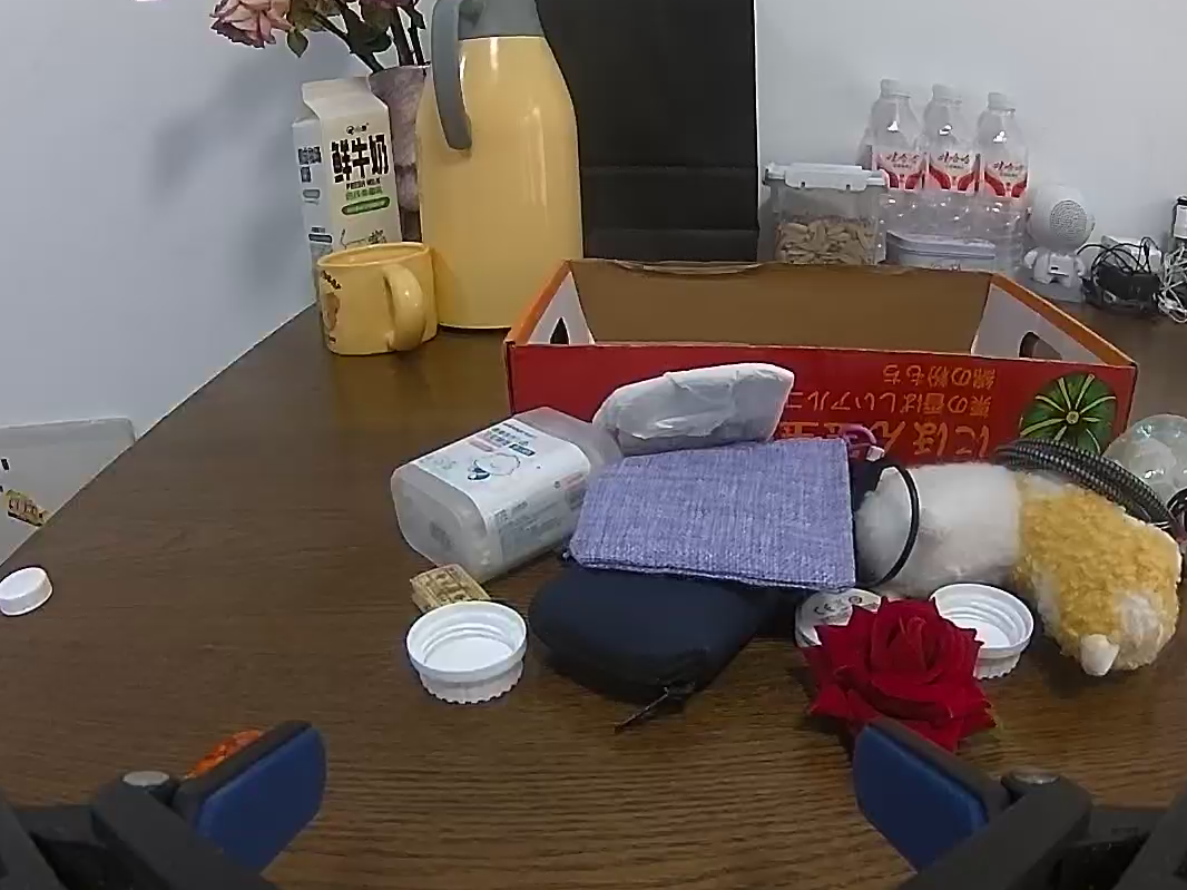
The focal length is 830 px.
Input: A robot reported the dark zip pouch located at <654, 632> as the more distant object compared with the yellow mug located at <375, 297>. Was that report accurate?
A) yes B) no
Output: B) no
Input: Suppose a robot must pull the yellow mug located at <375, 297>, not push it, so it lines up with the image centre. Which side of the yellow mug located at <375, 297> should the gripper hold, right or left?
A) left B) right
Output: B) right
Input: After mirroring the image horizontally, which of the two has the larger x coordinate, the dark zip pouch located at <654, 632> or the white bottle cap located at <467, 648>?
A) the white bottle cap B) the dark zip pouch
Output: A) the white bottle cap
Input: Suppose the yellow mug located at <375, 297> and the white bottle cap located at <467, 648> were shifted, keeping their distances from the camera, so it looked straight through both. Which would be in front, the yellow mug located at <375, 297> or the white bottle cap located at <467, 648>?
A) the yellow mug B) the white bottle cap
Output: B) the white bottle cap
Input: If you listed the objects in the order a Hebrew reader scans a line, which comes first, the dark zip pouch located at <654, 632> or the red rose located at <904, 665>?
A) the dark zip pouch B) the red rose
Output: B) the red rose
